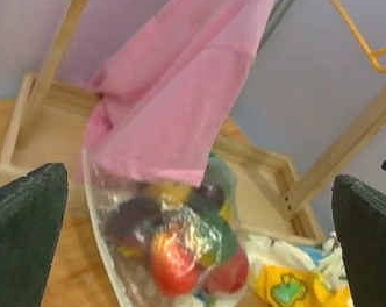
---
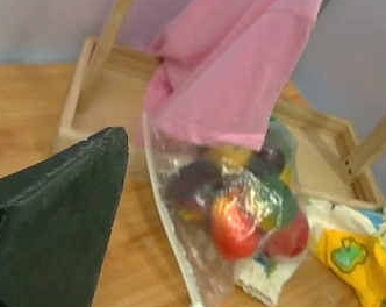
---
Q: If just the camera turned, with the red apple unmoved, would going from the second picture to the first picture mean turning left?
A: no
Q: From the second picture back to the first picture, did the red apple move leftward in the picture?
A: yes
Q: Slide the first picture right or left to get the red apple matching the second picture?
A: right
